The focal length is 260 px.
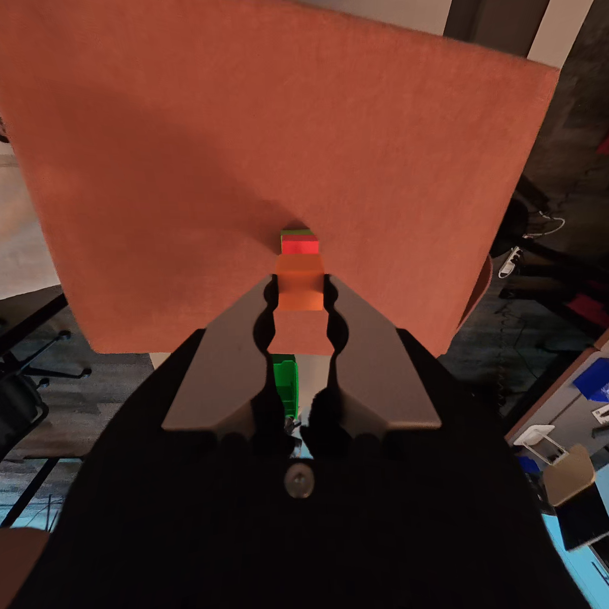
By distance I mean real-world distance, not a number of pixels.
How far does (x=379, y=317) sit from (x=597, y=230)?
247.5 centimetres

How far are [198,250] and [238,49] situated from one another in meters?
0.136

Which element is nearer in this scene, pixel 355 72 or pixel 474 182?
pixel 355 72

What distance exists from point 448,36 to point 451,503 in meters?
0.560

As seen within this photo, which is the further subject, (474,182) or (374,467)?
(474,182)

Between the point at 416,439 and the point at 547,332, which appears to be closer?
the point at 416,439

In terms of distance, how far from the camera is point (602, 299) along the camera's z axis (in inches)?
58.17

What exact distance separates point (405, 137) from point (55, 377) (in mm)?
2951

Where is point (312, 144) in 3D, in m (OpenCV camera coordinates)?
(0.006, -0.118, 0.189)

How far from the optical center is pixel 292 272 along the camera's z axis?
134 mm

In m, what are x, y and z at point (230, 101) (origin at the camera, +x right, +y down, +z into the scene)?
(-0.050, -0.138, 0.173)

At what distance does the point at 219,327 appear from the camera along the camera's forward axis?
0.095 m

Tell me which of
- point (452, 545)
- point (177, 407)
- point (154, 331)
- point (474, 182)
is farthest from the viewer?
point (154, 331)

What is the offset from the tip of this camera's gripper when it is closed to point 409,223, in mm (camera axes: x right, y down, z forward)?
(91, -54, 67)

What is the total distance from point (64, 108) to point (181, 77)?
0.077 meters

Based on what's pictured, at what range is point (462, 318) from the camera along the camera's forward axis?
1.066 ft

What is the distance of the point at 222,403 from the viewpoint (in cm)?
6.8

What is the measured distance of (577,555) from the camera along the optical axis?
3.729 meters

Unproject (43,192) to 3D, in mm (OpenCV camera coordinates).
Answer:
(-183, -78, 179)

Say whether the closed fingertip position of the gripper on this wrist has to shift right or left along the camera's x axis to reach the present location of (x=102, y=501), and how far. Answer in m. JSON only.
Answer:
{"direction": "left", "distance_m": 0.039}

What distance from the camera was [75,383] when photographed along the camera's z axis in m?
2.152

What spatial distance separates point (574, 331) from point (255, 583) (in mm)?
3067

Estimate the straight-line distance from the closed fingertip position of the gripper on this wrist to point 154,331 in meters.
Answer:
0.166

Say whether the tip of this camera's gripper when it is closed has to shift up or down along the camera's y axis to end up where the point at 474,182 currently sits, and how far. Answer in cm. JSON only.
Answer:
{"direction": "up", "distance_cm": 8.4}

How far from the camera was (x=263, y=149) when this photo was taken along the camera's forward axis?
0.614 ft

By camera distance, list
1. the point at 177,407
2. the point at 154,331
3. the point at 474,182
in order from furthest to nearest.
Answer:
1. the point at 154,331
2. the point at 474,182
3. the point at 177,407

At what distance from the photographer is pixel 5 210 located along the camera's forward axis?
0.348 m
